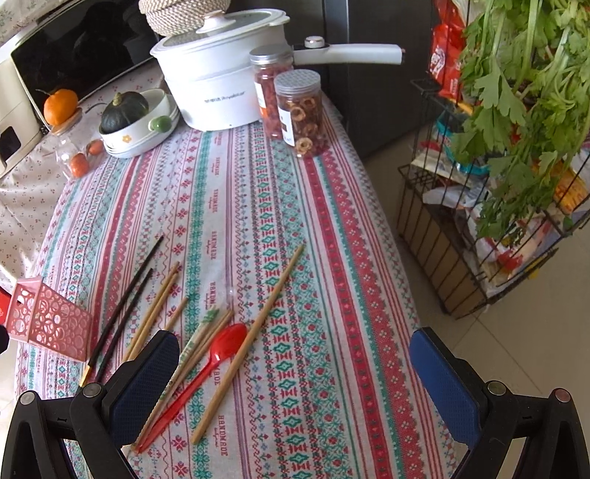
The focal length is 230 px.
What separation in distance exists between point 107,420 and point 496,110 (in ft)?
0.793

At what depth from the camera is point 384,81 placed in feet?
1.928

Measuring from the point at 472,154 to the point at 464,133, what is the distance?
2.0 cm

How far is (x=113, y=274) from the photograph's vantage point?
314 mm

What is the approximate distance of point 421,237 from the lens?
508 mm

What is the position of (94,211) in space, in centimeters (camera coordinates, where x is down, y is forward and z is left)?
(-6.4, 38.2, 35.6)

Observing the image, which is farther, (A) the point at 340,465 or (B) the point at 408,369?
(B) the point at 408,369

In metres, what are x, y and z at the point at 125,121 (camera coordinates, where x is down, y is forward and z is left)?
(-0.230, 0.387, 0.312)

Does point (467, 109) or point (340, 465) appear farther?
point (467, 109)

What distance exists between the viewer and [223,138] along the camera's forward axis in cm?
43.3

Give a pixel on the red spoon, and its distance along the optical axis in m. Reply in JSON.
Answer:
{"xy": [217, 353], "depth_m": 0.246}

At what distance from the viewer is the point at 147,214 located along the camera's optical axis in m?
0.363

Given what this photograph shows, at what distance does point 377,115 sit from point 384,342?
63.8 cm

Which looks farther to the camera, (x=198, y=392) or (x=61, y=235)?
(x=61, y=235)

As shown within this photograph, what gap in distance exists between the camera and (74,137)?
1.282 feet

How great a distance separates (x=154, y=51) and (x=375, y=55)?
38.1cm

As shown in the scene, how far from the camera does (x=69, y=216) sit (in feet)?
1.265

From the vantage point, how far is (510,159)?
6.55 inches
